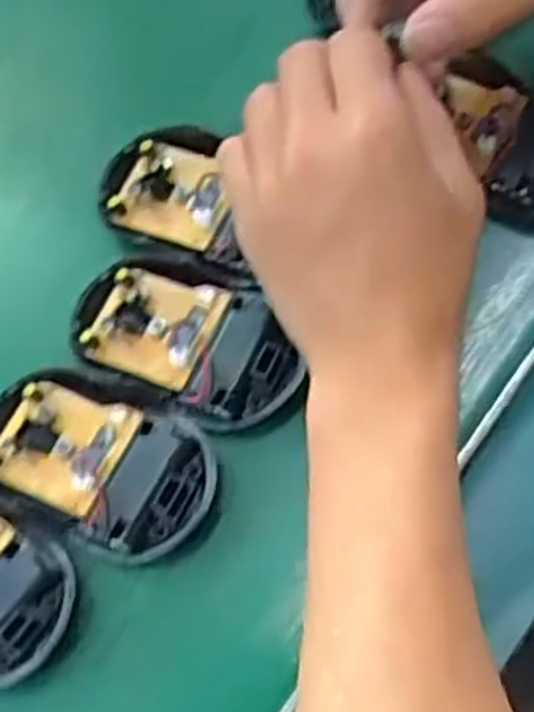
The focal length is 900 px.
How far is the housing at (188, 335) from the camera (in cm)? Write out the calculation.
Endpoints: (91, 281), (296, 394)
Physical size ≈ 9.3 cm
Size in pixels = √((296 - 91)² + (394 - 281)²) = 234 px
Distance = focal length · physical size / size in pixels = 900 · 9.3 / 234 = 35.8 cm
